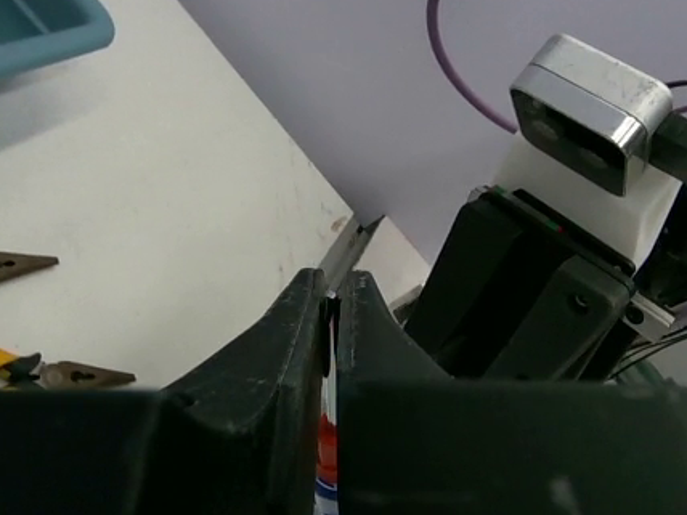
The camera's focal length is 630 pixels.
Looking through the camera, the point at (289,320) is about one hundred ten millimetres away.
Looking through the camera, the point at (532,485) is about thirty-one millimetres away.
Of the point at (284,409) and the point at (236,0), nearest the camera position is the point at (284,409).
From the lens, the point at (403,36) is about seven hundred twenty-eight millimetres away.
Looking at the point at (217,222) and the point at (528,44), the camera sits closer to the point at (217,222).
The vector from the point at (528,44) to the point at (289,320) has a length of six hundred sixty-four millimetres.
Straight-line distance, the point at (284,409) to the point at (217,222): five hundred sixteen millimetres.
